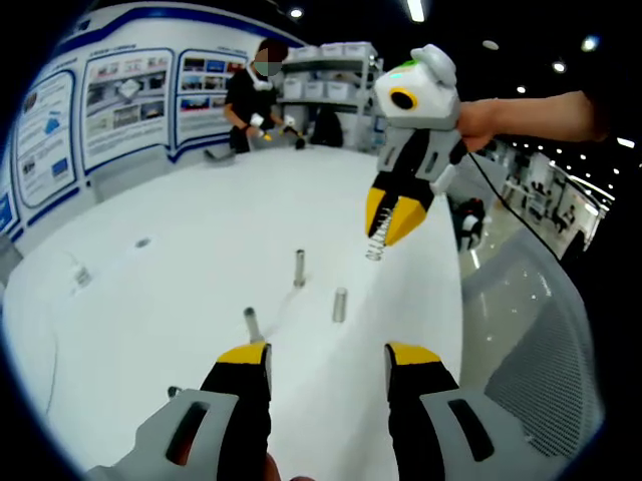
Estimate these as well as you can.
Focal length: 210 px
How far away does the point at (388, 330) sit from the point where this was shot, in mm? The camera is separated from the point at (388, 330) by 251 mm.
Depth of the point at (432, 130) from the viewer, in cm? Measured from the camera, the point at (432, 130) is 17.1 cm away.
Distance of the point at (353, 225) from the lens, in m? Looking through the camera, the point at (353, 225) is about 0.482 m away.
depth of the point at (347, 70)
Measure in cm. Measured from the camera, the point at (347, 70) is 202.0 cm away.
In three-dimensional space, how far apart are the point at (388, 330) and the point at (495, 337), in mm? Taking depth into account, the point at (388, 330) and the point at (495, 337) are 176 mm apart.
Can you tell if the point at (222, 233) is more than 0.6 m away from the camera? No
